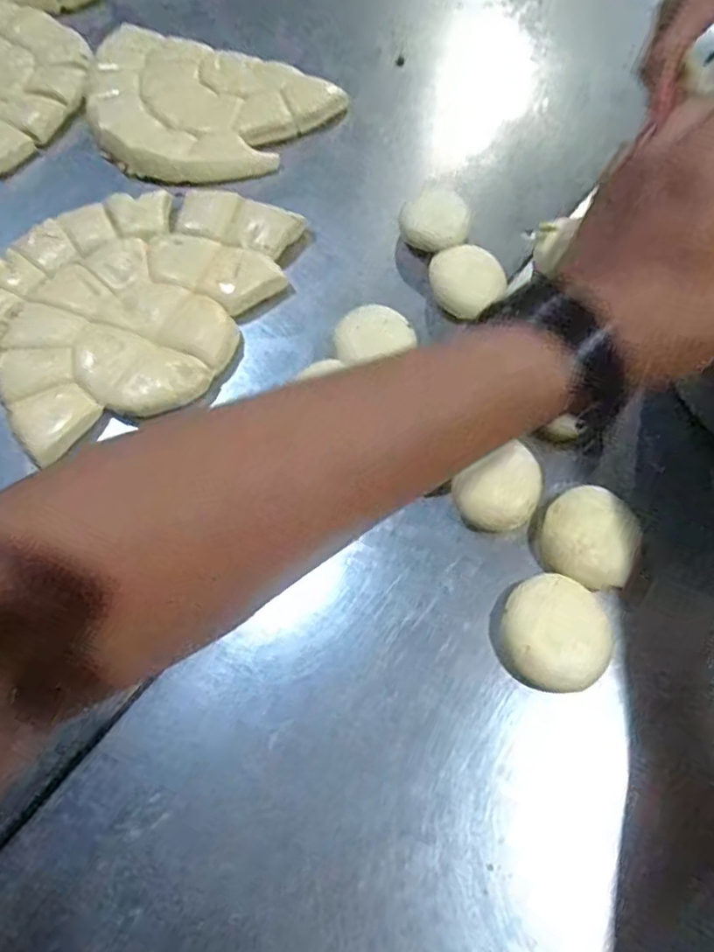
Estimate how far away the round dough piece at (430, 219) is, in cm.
51.9
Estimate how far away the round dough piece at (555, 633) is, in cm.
37.7
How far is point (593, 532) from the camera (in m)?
0.381
